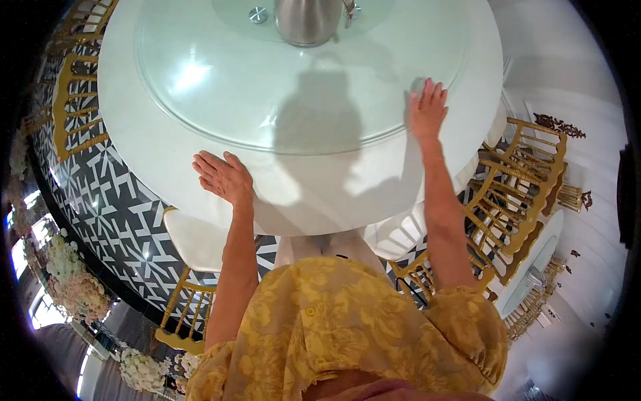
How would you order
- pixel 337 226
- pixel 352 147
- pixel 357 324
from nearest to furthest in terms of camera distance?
pixel 357 324 < pixel 352 147 < pixel 337 226

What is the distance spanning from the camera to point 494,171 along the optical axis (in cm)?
81.4

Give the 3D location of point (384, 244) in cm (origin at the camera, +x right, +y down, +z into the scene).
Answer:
(31.4, 24.1, 97.7)

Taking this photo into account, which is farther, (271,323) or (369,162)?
(369,162)

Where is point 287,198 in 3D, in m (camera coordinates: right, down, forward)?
(-0.089, 0.004, 0.521)

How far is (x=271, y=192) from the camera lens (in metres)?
0.507

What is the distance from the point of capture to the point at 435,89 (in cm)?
41.4

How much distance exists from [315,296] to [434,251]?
0.757 feet

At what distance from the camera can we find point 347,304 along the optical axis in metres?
0.256

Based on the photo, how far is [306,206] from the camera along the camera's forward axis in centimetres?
53.8

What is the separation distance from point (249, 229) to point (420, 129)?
0.450 m

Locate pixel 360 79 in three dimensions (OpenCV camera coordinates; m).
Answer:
(0.095, -0.284, 0.433)

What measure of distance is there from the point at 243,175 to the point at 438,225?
0.447m

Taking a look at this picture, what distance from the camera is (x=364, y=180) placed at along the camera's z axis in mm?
526

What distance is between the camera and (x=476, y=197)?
2.845ft

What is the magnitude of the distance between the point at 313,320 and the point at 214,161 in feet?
1.352

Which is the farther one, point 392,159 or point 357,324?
point 392,159

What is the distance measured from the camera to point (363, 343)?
20.0 cm

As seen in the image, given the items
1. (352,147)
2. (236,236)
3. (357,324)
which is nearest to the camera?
(357,324)

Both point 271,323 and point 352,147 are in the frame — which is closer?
point 271,323

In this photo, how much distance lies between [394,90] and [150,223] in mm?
1817

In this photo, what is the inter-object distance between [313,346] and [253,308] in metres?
0.101

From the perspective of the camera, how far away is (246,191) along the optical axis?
0.459 metres
